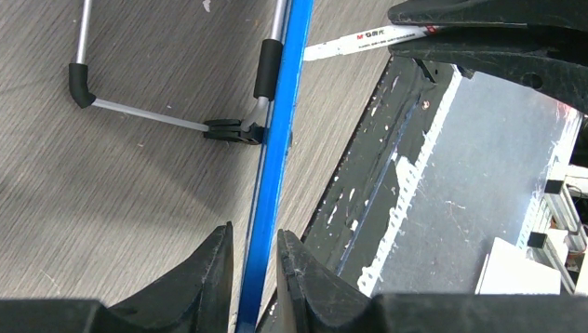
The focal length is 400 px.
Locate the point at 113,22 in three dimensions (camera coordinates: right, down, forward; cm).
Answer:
(-11.7, -9.3, 25.4)

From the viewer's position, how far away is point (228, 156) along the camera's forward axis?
0.319 m

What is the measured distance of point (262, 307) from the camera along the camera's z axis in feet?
1.147

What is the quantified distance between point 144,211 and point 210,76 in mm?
112

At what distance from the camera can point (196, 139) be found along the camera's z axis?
29.9 cm

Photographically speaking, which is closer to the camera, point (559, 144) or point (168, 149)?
point (168, 149)

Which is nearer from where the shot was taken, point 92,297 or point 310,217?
point 92,297

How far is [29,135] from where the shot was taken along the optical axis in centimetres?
22.4

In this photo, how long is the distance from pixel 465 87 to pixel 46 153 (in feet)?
1.702

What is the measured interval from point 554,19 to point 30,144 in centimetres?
26.9

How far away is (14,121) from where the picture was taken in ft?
0.715

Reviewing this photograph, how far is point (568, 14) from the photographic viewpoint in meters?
0.169

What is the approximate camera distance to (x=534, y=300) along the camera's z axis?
35 millimetres

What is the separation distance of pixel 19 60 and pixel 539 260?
87.6 centimetres

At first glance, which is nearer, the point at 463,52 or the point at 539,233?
the point at 463,52

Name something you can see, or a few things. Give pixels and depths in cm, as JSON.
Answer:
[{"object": "marker", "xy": [358, 37], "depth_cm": 23.4}]

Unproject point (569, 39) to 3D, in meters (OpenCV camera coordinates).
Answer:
(0.121, -0.056, 0.191)

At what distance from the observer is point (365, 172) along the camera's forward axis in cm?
43.6
